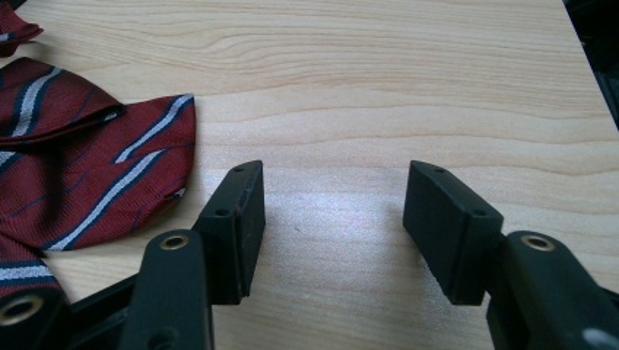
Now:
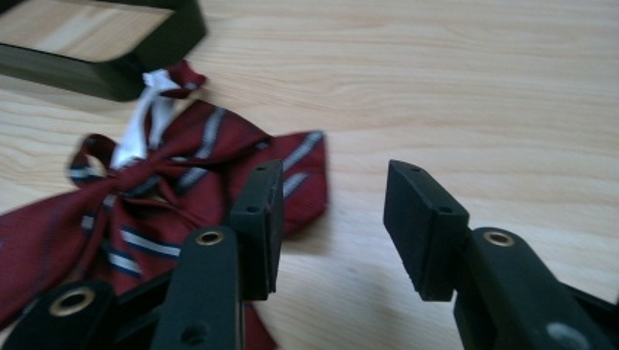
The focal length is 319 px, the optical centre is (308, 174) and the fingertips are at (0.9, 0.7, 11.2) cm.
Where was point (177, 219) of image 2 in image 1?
out of view
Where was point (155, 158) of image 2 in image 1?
out of view
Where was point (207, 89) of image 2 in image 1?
[46, 44]
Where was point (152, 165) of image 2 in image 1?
out of view
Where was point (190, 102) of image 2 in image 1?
[9, 62]
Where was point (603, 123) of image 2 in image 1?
[507, 76]
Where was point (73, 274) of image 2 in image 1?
out of view
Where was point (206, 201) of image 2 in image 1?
[18, 196]
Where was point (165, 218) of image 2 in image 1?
out of view
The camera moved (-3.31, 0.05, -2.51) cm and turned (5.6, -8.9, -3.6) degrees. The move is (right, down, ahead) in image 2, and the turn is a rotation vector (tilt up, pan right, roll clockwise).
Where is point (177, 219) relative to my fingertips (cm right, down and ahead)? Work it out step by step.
In image 1: out of view, so can't triangulate
Estimated depth ~ 13.9 cm
Right of the camera = (x - centre x) * depth / focal length = (177 - 308) * 13.9 / 319 = -5.7 cm
Down from the camera = (y - centre y) * depth / focal length = (219 - 174) * 13.9 / 319 = 2.0 cm
From the fingertips = (right, down, depth) - fingertips = (-5.7, 2.0, 13.9) - (0.9, 0.7, 11.2) = (-6.6, 1.3, 2.7) cm
Between the fingers? no
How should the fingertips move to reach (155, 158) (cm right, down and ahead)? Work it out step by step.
In image 1: out of view, so can't triangulate
Estimated depth ~ 14.8 cm
Right of the camera = (x - centre x) * depth / focal length = (155 - 308) * 14.8 / 319 = -7.1 cm
Down from the camera = (y - centre y) * depth / focal length = (158 - 174) * 14.8 / 319 = -0.7 cm
From the fingertips = (right, down, depth) - fingertips = (-7.1, -0.7, 14.8) - (0.9, 0.7, 11.2) = (-8.0, -1.4, 3.6) cm
Between the fingers? no
